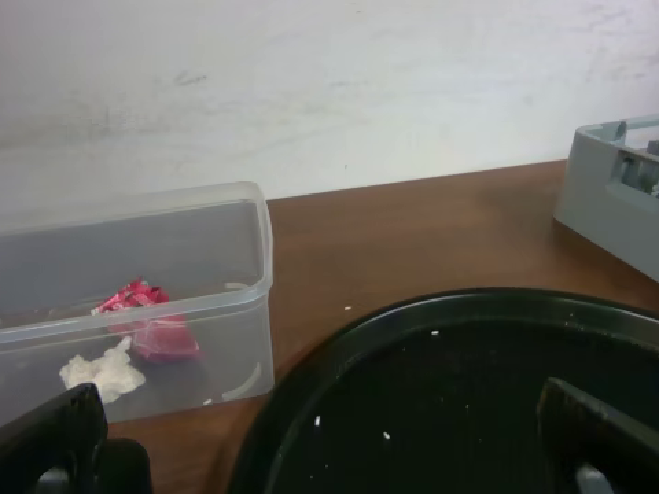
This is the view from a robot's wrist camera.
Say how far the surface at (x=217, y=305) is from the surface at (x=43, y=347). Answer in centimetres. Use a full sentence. The vector from the surface at (x=217, y=305) to the surface at (x=43, y=347) has a length of 10.0 cm.
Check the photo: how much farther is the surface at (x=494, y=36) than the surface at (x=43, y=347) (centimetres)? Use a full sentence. The difference in camera distance, the surface at (x=494, y=36) minus the surface at (x=43, y=347), is 33.4 cm.
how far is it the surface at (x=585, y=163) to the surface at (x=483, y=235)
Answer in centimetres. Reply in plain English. Straight-line distance, the surface at (x=585, y=163) to the surface at (x=483, y=235): 12.6 cm.
